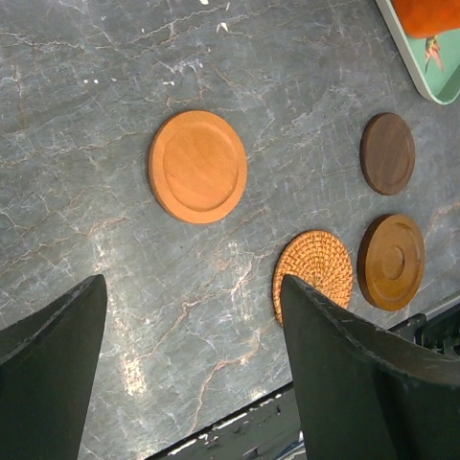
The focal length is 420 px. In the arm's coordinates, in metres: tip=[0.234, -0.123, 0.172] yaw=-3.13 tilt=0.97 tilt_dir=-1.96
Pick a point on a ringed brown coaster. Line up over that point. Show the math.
Ringed brown coaster: at (198, 160)
Spot straight below the gripper: (79, 253)
Error right in the picture ≈ 0.093 m
Error up in the picture ≈ 0.072 m
Picture right, in the arm's axes = (cos(yaw), sin(yaw)) = (cos(-3.13), sin(-3.13)) = (-1.000, -0.012)
Picture up, in the arm's axes = (-sin(yaw), cos(yaw)) = (0.012, -1.000)
Move = error right × picture right + error up × picture up = 0.093 × (-1.000, -0.012) + 0.072 × (0.012, -1.000) = (-0.092, -0.073) m
Target = tip + move = (0.234, -0.123) + (-0.092, -0.073) = (0.142, -0.196) m
Length of the move = √((-0.092)² + (-0.073)²) = 0.117 m
Lined up already (within 0.02 m)? 0.117 ≥ 0.02, so no
